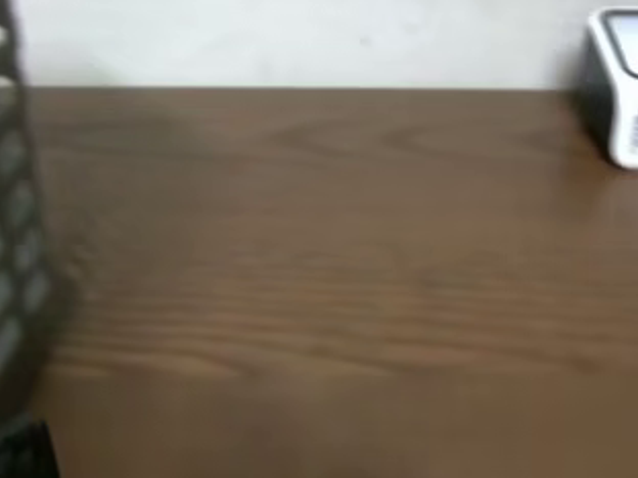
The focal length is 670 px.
### In this photo, does pixel (174, 131) lie less than 870 mm from the point the shot was taken from? Write 1 for yes and 0 for no.
1

### In terms of distance from the camera, does pixel (33, 476) exceed pixel (334, 348)? Write 1 for yes and 0 for no.
0

### quick q: pixel (33, 231) under 200 mm from the cam? Write 1 for yes and 0 for no.
0

### Tell me the distance from the camera to pixel (542, 99). No need to be exact. Answer in a sentence.
It's 581 mm away.

### Does pixel (109, 395) sit beyond the 600 mm mark from the camera? Write 1 for yes and 0 for no.
0

### What's the z-distance of pixel (383, 327) from the camera? No need to be exact. Answer in a sentence.
The camera is 349 mm from pixel (383, 327).

### Can you estimate how far pixel (109, 395) is from pixel (334, 348)? No need to be exact. Tell me briefly.
approx 108 mm

